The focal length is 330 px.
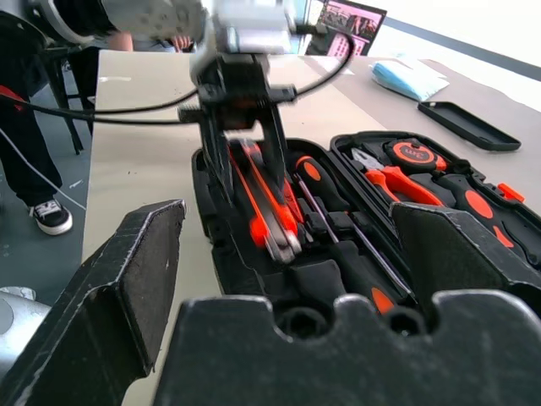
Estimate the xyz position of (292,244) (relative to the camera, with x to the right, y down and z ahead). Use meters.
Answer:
(0.017, 0.029, 0.216)

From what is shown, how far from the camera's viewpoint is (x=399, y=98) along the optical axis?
0.607 m

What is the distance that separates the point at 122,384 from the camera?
0.064m

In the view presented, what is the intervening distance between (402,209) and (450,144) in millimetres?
456

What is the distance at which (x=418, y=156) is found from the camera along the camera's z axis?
0.369 metres

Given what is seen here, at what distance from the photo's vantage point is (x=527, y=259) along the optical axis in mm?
265

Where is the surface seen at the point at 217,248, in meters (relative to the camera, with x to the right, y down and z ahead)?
(-0.033, 0.033, 0.228)

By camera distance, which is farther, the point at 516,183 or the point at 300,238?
the point at 516,183

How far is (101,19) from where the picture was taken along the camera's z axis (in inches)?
10.70

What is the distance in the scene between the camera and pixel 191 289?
0.752 ft

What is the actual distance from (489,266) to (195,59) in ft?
0.783

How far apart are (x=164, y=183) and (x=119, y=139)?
0.100 m

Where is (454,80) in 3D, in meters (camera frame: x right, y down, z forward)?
(0.422, -0.269, 0.747)

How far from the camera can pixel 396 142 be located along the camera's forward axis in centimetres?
39.3

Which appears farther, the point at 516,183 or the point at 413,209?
the point at 516,183

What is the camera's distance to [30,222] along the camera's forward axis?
48.25 inches

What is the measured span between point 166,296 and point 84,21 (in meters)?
0.287

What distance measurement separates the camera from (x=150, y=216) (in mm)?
77

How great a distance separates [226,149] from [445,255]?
0.629 ft

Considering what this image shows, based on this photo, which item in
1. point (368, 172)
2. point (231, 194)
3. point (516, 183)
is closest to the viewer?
point (231, 194)

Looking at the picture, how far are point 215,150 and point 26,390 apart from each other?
20.6cm

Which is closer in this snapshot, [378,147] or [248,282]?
[248,282]

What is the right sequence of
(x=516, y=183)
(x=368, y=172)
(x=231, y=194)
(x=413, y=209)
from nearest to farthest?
1. (x=413, y=209)
2. (x=231, y=194)
3. (x=368, y=172)
4. (x=516, y=183)
